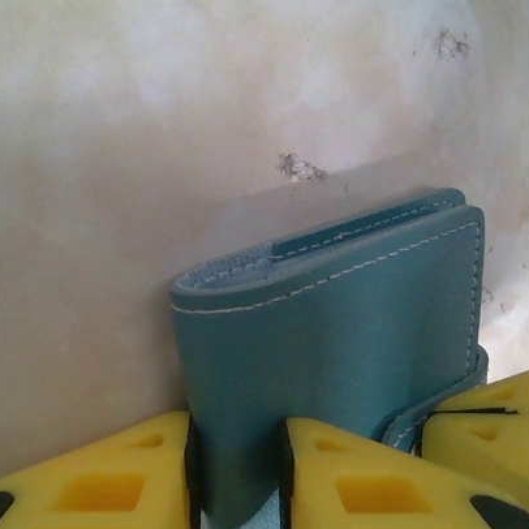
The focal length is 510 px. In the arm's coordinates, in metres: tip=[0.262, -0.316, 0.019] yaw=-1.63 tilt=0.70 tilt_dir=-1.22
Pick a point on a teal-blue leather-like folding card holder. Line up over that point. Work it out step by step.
Teal-blue leather-like folding card holder: pixel (340, 322)
Spot straight below the gripper: (242, 441)
Offset right in the picture ≈ 0.015 m
Offset up in the picture ≈ 0.022 m
Picture right, in the arm's axes = (cos(yaw), sin(yaw)) = (cos(-1.63), sin(-1.63)) = (-0.059, -0.998)
Picture up, in the arm's axes = (-sin(yaw), cos(yaw)) = (0.998, -0.059)
Move = offset right × picture right + offset up × picture up = 0.015 × (-0.059, -0.998) + 0.022 × (0.998, -0.059) = (0.021, -0.016) m
New position = tip + move = (0.262, -0.316) + (0.021, -0.016) = (0.283, -0.332) m
Length of the move = √(0.021² + (-0.016)²) = 0.026 m
Already lined up (within 0.02 m)? 0.026 ≥ 0.02, so no
